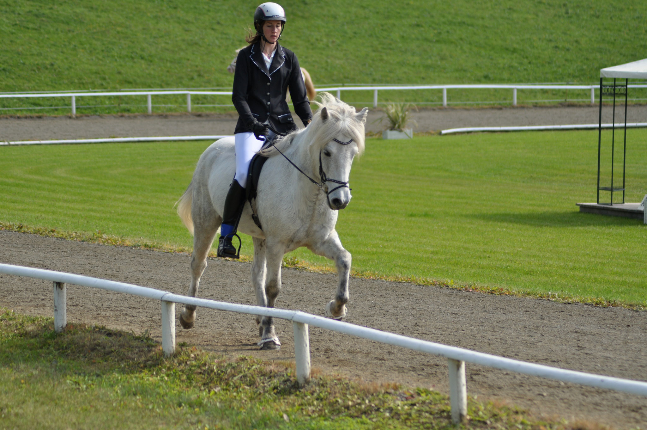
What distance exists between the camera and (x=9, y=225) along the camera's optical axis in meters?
24.4

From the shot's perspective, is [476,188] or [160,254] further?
[476,188]

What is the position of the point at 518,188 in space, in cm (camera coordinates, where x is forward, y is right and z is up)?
(3397, 479, 64)

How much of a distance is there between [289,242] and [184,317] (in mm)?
2119

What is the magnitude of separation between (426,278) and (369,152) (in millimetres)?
25767

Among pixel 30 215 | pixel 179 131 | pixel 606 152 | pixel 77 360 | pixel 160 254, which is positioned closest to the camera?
pixel 77 360

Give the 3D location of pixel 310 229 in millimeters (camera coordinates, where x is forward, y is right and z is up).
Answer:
(12117, -118, -123)

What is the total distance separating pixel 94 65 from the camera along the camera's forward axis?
251ft

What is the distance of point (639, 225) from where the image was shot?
25594 millimetres

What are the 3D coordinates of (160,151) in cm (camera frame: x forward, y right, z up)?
(4466, -529, 205)

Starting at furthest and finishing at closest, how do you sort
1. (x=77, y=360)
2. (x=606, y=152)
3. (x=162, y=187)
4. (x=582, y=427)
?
(x=606, y=152), (x=162, y=187), (x=77, y=360), (x=582, y=427)

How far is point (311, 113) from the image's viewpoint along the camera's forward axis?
14273mm

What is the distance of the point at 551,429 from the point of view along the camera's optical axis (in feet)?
26.3

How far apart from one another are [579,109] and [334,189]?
171ft

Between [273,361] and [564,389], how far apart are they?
2.59 m

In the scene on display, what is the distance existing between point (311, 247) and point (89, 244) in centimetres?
1067

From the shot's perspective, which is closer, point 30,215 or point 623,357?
point 623,357

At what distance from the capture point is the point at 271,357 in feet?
39.3

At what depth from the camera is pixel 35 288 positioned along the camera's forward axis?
16859 millimetres

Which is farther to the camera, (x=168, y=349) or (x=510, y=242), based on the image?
(x=510, y=242)

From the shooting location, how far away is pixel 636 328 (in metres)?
13.7

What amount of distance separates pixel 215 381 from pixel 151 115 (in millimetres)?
48091

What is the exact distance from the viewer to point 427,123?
2186 inches
